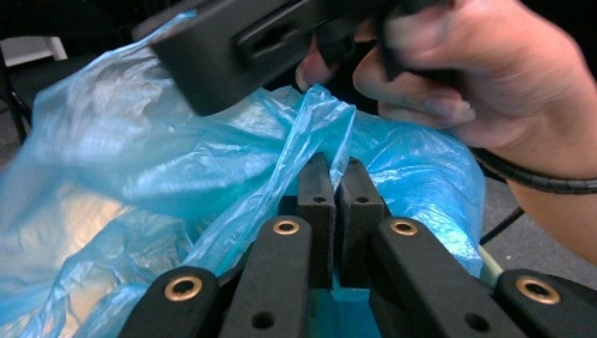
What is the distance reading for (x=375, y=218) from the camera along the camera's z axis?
7.9 cm

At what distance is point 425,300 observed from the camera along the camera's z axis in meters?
0.05

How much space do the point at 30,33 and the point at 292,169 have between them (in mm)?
1139

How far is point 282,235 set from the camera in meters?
0.07

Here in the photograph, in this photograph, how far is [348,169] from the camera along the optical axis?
0.335 feet

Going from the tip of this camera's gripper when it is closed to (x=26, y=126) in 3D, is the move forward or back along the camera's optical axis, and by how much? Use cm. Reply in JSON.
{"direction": "forward", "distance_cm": 82.2}

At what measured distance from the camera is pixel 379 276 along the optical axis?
0.250ft

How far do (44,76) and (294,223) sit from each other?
4.282 ft

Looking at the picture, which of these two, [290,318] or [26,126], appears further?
[26,126]

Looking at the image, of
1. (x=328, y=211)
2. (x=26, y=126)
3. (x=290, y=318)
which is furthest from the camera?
(x=26, y=126)

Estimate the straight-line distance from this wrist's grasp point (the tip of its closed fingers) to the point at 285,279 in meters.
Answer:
0.06

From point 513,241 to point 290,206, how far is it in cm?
147.9

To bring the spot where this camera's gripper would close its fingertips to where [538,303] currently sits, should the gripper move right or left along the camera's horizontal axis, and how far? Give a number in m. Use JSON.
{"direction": "right", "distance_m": 0.032}

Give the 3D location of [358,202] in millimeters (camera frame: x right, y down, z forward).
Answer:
(16, 9, 79)

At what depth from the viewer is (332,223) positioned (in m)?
0.08

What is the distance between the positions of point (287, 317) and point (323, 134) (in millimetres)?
85

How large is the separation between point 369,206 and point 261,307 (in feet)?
0.13

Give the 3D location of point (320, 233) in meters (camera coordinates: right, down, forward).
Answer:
(0.006, 0.017, 0.081)

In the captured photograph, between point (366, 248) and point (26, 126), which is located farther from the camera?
point (26, 126)

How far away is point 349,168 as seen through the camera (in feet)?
0.34

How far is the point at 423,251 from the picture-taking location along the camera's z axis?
0.211ft

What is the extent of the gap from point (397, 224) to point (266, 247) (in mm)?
32

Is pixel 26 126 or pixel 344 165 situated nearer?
pixel 344 165

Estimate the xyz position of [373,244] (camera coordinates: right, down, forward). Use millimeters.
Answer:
(19, 19, 76)

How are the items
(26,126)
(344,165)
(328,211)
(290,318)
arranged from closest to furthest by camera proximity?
(290,318) → (328,211) → (344,165) → (26,126)

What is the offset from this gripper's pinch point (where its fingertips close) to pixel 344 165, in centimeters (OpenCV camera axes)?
(0.5, -0.8, -0.8)

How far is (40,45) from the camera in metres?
1.49
